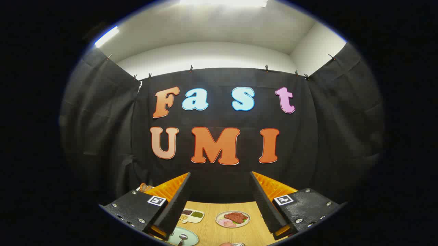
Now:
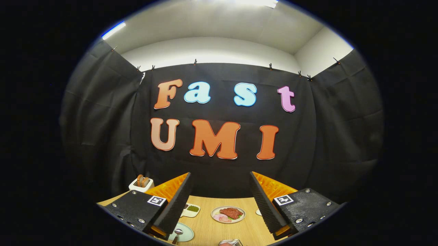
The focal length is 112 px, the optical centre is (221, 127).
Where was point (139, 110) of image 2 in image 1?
[138, 119]
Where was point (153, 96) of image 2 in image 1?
[151, 105]
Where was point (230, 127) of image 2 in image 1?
[230, 132]
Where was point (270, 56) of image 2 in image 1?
[265, 58]
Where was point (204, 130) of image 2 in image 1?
[204, 137]
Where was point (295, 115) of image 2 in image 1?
[295, 116]
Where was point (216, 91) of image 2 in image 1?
[213, 97]
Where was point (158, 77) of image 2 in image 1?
[156, 85]
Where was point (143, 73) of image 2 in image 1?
[140, 81]
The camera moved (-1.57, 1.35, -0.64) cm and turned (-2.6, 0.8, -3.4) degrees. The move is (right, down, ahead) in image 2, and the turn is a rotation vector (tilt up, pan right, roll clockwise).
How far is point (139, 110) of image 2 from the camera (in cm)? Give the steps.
Same point in image 1: (138, 119)
Lens distortion: too large to triangulate
Estimated depth ≈ 92.0 cm
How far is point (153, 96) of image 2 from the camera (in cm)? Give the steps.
Same point in image 1: (151, 105)
Lens distortion: too large to triangulate
Estimated depth ≈ 91.8 cm
